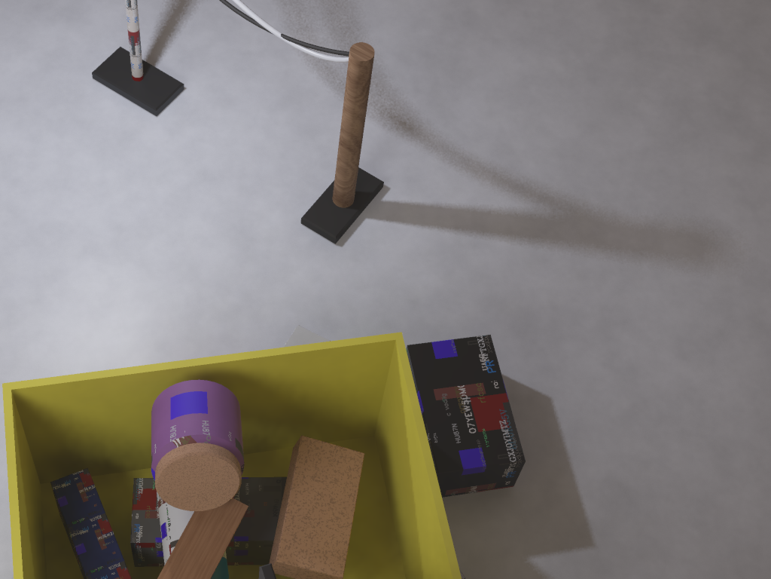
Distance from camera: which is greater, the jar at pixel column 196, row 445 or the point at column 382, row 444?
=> The point at column 382, row 444
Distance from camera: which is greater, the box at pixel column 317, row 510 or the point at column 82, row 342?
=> The point at column 82, row 342
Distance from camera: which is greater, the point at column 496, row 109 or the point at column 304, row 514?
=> The point at column 496, row 109
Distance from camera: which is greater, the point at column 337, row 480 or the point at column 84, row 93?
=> The point at column 84, row 93
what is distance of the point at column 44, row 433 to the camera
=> 1.27 metres
